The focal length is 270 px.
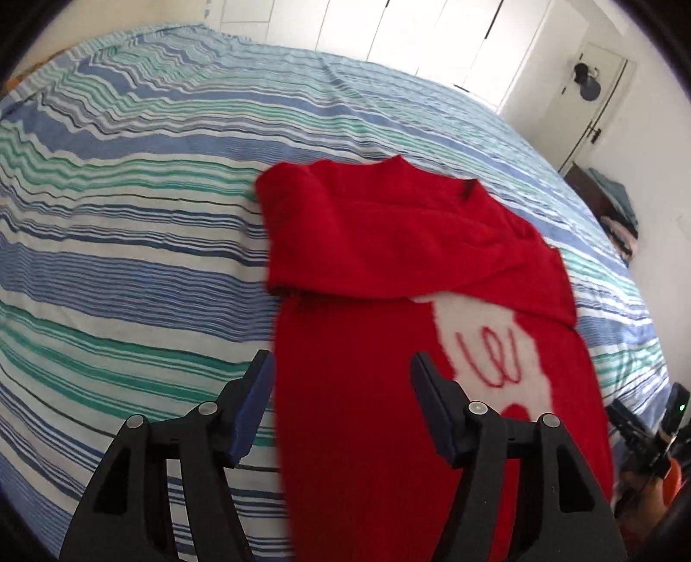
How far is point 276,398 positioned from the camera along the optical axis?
0.468 ft

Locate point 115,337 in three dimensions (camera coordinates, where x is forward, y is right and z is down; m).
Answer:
(0.131, -0.154, 0.034)

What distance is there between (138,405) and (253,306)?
0.105 m

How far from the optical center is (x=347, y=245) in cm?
21.4

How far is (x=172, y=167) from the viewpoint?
228mm

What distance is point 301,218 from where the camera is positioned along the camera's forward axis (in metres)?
0.221

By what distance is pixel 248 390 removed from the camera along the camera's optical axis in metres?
0.084

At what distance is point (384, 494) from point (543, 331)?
236mm

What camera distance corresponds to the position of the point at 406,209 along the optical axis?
272 mm

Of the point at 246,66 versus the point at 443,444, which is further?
the point at 246,66

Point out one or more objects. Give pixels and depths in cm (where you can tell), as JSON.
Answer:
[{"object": "small red knit sweater", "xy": [367, 241], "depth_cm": 22.6}, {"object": "striped bedspread", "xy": [129, 207], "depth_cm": 18.7}, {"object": "door", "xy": [587, 103]}]

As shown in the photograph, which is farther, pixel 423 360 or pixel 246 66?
pixel 246 66

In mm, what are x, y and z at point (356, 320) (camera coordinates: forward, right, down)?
(183, 10, 23)

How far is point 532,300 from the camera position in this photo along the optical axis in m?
0.249

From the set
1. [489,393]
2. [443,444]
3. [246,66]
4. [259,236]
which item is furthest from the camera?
[246,66]

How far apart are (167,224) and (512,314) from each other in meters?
0.334

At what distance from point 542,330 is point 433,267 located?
5.92 inches

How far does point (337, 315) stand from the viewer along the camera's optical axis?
0.182 meters
